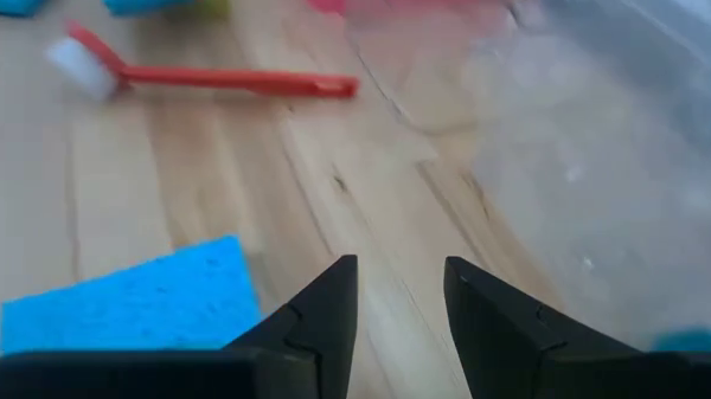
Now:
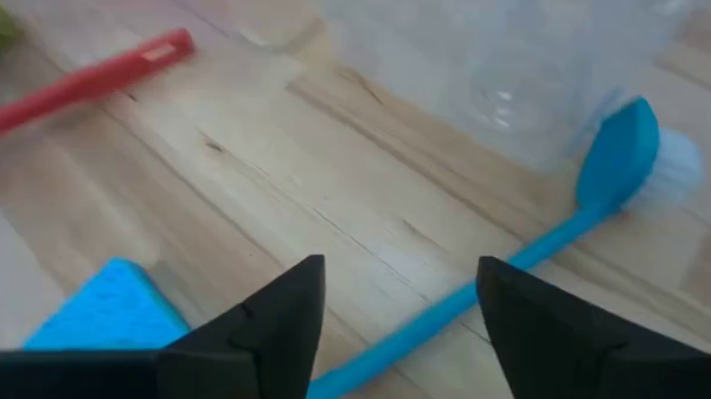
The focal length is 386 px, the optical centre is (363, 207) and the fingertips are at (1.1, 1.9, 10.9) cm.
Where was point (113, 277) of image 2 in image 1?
[223, 249]
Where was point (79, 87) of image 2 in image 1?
[255, 81]
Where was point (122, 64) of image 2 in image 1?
[297, 81]
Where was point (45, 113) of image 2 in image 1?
[221, 87]
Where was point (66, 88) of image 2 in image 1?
[245, 77]
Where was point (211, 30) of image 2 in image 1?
[374, 88]
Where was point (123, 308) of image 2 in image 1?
[224, 280]
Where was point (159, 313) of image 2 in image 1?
[250, 298]
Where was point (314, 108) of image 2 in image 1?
[432, 193]
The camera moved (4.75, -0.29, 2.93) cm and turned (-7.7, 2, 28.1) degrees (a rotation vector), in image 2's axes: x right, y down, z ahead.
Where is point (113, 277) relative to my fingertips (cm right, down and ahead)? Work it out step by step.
Same point in image 1: (223, 249)
Lens distortion: small
Corrected for the turn = (223, 249) rotated by (7.7, -2, -28.1) degrees = (234, 263)
Disparity in x = 234 - 113 = 121 px
Pixels from centre = 234 - 363 = -129 px
Depth = (focal length * move right - pixels from centre * move ahead) / disparity = (386 * 4.75 - (-129) * 2.93) / 121 = (1833.5 - (-377.97)) / 121 = 2211.47 / 121 = 18.3 cm
Right of the camera: about -12.0 cm
Down from the camera: about 3.4 cm
Offset = (right, down, depth) - fingertips = (-12.0, 3.4, 18.3) - (1.1, 1.9, 10.9) = (-13.1, 1.5, 7.4) cm
Between the fingers? no
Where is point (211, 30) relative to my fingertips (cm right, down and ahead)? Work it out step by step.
Same point in image 1: (374, 88)
Lens distortion: small
Corrected for the turn = (374, 88) rotated by (7.7, -2, -28.1) degrees = (288, 43)
Disparity in x = 288 - 211 = 77 px
Pixels from centre = 288 - 363 = -75 px
Depth = (focal length * move right - pixels from centre * move ahead) / disparity = (386 * 4.75 - (-75) * 2.93) / 77 = (1833.5 - (-219.75)) / 77 = 2053.25 / 77 = 26.7 cm
Right of the camera: about -10.6 cm
Down from the camera: about -12.4 cm
Offset = (right, down, depth) - fingertips = (-10.6, -12.4, 26.7) - (1.1, 1.9, 10.9) = (-11.7, -14.3, 15.8) cm
Between the fingers? no
